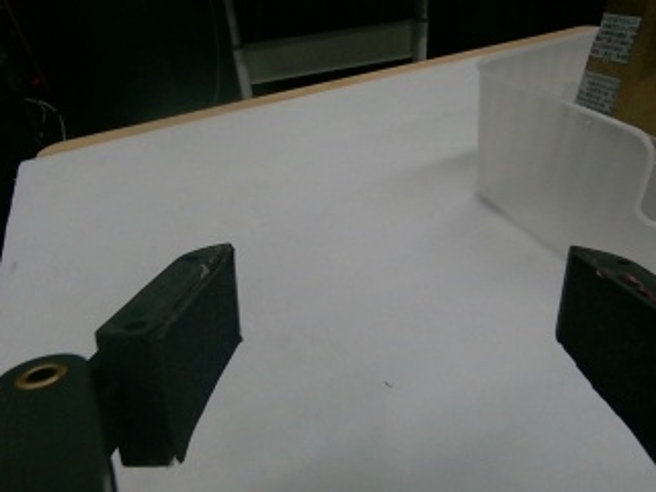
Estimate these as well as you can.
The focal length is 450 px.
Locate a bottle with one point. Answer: There isn't a bottle in this view.
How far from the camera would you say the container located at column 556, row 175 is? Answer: 23.8 centimeters
